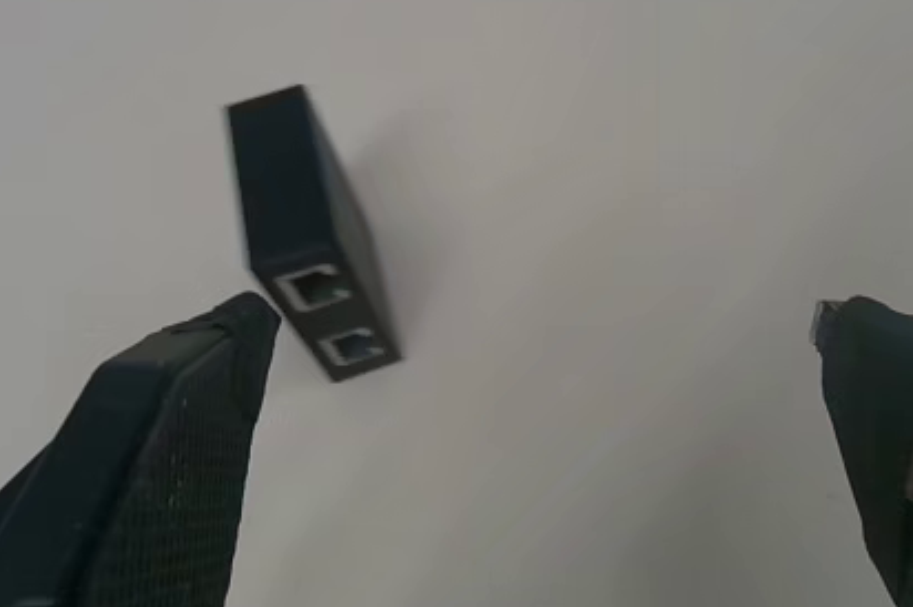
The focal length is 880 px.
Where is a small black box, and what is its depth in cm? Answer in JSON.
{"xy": [311, 255], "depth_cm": 16.6}
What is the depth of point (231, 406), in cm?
8.8
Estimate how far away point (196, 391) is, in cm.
7.7
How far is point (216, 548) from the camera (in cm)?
8.1
